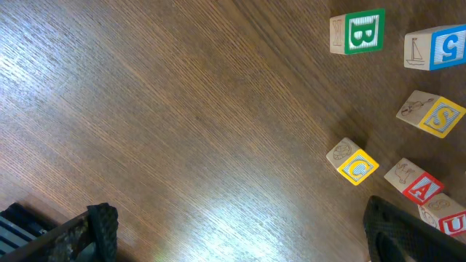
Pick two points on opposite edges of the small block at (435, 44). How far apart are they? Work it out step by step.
Real size ≈ 3.2 cm
Opposite edges: (435, 28), (435, 69)
Size in the image = 69 - 28 = 41 px
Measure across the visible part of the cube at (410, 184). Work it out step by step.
Real size ≈ 2.9 cm
Opposite edges: (404, 194), (422, 170)
Size in the image = sqrt((422 - 404)^2 + (194 - 170)^2) = 30 px
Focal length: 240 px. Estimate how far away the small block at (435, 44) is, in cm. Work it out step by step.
Distance from the camera = focal length * real size / size in the image = 240 * 3.2 / 41 = 18.7 cm
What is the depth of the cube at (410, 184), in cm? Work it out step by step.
Distance from the camera = focal length * real size / size in the image = 240 * 2.9 / 30 = 23.2 cm
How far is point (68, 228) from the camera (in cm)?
7.1
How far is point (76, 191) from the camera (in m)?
0.269
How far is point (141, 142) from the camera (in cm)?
24.7
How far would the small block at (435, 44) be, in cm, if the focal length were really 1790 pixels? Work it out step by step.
Distance from the camera = focal length * real size / size in the image = 1790 * 3.2 / 41 = 139.7 cm
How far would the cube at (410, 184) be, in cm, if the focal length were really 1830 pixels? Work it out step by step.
Distance from the camera = focal length * real size / size in the image = 1830 * 2.9 / 30 = 176.9 cm
